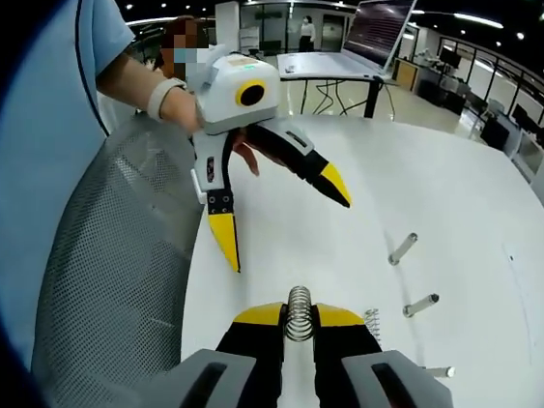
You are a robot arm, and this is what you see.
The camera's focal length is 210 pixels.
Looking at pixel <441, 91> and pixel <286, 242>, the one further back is pixel <441, 91>.
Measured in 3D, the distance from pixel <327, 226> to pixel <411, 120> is 304.9 centimetres.
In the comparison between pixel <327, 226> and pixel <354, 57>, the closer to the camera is pixel <327, 226>.
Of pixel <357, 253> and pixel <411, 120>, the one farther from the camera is pixel <411, 120>.
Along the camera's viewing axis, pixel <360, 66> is 42.1 centimetres out.
